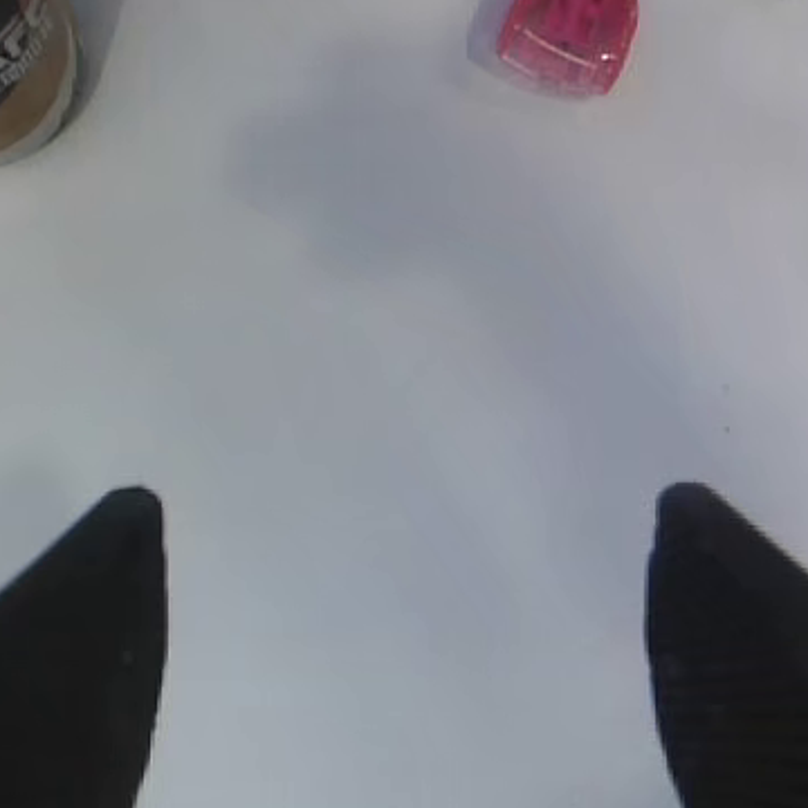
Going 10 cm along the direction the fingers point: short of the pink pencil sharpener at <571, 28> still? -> Yes
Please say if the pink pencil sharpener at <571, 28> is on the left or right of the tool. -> Right
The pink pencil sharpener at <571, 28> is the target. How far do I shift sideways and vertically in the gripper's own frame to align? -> 4.8 cm to the right, 2.4 cm up
